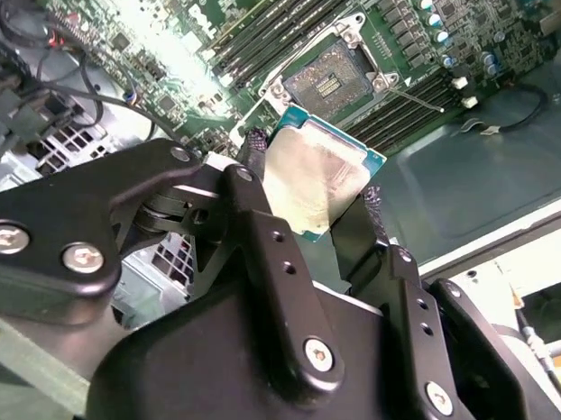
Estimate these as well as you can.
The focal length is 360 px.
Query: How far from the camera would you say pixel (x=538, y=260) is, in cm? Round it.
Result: 43 centimeters
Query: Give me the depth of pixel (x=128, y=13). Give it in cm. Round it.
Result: 27 centimeters
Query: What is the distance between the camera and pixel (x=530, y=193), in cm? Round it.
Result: 21 centimeters
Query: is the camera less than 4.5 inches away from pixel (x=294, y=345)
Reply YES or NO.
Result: YES
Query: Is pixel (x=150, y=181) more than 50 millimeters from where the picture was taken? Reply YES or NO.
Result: YES
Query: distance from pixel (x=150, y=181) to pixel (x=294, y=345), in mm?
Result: 53 millimeters
